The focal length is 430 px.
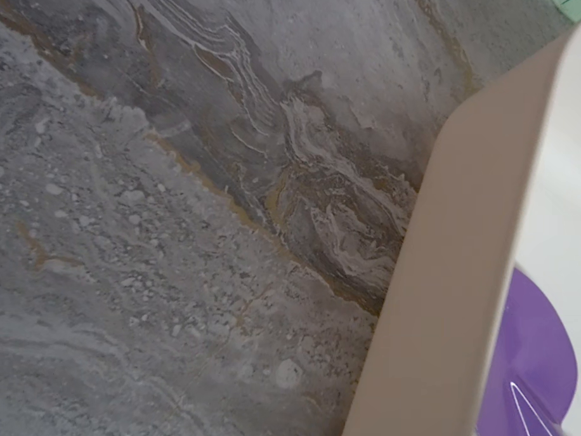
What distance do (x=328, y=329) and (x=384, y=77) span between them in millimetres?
105

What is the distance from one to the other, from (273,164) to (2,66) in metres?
0.088

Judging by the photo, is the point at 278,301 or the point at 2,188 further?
the point at 278,301

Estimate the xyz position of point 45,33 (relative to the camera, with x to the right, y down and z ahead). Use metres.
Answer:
(-0.077, -0.055, 0.150)

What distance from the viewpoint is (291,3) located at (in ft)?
0.577

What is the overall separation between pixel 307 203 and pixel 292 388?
66 millimetres

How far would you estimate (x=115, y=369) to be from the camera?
0.147 metres

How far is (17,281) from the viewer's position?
0.142m

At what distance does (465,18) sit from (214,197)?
0.492ft

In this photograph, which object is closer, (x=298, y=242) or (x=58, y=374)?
(x=58, y=374)

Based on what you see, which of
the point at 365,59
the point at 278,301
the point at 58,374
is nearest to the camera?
the point at 58,374

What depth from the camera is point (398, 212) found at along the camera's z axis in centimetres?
18.2

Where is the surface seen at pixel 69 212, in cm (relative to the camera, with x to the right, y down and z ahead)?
(-6.9, -0.1, 14.7)

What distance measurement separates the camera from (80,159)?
0.490 ft

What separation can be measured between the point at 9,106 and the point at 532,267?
0.216 meters

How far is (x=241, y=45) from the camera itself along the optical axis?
0.552ft

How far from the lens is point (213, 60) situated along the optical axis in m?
0.165

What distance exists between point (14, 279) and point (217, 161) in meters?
0.070

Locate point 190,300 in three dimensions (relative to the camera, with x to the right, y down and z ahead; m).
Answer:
(-0.033, 0.027, 0.155)

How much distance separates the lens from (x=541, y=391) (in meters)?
0.183

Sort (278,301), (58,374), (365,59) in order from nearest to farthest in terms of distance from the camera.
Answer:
(58,374) < (278,301) < (365,59)

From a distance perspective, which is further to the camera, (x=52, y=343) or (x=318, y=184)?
(x=318, y=184)

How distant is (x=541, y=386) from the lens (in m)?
0.183
